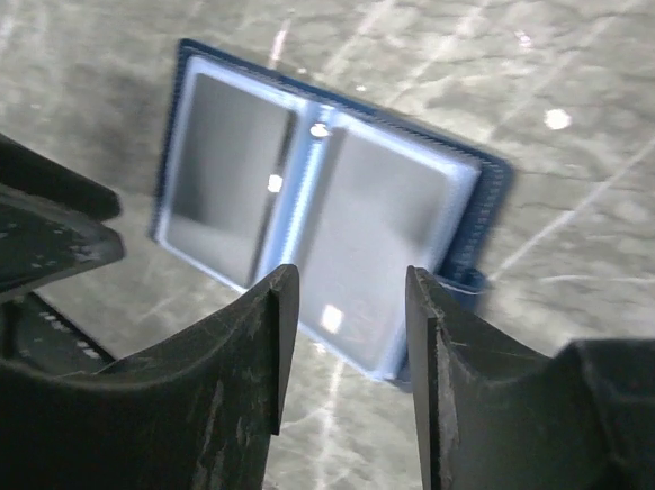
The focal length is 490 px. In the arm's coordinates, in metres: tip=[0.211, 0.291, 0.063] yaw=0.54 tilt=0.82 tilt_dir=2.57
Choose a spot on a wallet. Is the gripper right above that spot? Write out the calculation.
Wallet: pixel (310, 181)
Going straight down, the gripper lands at: (408, 248)
Offset right in the image ~ -0.043 m
Offset up in the image ~ 0.025 m
Image right, in the arm's axes = (cos(yaw), sin(yaw)) = (cos(0.54), sin(0.54)) = (0.858, 0.514)
Image up, in the arm's axes = (-sin(yaw), cos(yaw)) = (-0.514, 0.858)
Move = offset right * image right + offset up * image up = -0.043 * (0.858, 0.514) + 0.025 * (-0.514, 0.858) = (-0.050, -0.001) m
New position = tip + move = (0.211, 0.291) + (-0.050, -0.001) = (0.161, 0.290) m
Distance to move = sqrt((-0.050)**2 + (-0.001)**2) = 0.050 m
Lined up (within 0.02 m)? 0.050 >= 0.02, so no
